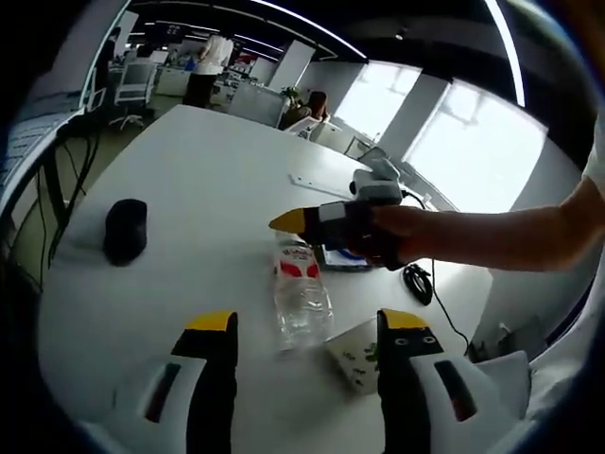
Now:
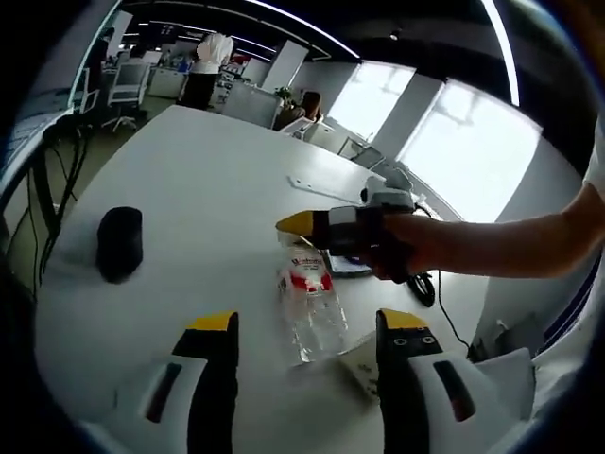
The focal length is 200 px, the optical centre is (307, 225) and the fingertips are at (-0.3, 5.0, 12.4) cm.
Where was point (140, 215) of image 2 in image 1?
[145, 206]
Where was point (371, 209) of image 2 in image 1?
[358, 203]
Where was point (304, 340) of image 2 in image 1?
[291, 327]
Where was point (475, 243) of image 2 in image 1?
[468, 233]
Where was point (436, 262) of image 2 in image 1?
[427, 252]
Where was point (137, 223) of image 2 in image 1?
[142, 214]
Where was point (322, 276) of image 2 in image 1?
[310, 265]
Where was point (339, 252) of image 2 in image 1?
[333, 246]
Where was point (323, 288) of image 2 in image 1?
[310, 275]
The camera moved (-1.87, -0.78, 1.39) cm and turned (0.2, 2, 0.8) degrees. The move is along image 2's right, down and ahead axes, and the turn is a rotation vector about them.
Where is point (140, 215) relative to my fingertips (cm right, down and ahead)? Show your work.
Same point in image 1: (145, 206)
Lens distortion: too large to triangulate
Depth ≈ 18.6 cm
Right of the camera ≈ -21.2 cm
Down from the camera ≈ -1.4 cm
From the fingertips = (right, down, depth) - fingertips = (-21.2, -1.4, 18.6) - (-0.3, 5.0, 12.4) = (-20.9, -6.4, 6.2) cm
Between the fingers? no
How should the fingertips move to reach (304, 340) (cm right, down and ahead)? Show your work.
Same point in image 1: (291, 327)
Lens distortion: large, but it mostly cancels out here
Without the rotation = (291, 327) rotated by (-0.2, -2, -0.8) degrees = (285, 328)
Shift in x = 285 - 304 = -19 px
Pixels from centre = 285 - 307 = -22 px
Depth = (focal length × move right - pixels from centre × move ahead) / shift = (200 × (-1.87) - (-22) × 1.39) / (-19) = (-374 - (-30.58)) / (-19) = -343.42 / (-19) = 18.1 cm
Right of the camera ≈ -0.3 cm
Down from the camera ≈ 11.8 cm
From the fingertips = (right, down, depth) - fingertips = (-0.3, 11.8, 18.1) - (-0.3, 5.0, 12.4) = (0.0, 6.8, 5.7) cm
Between the fingers? no
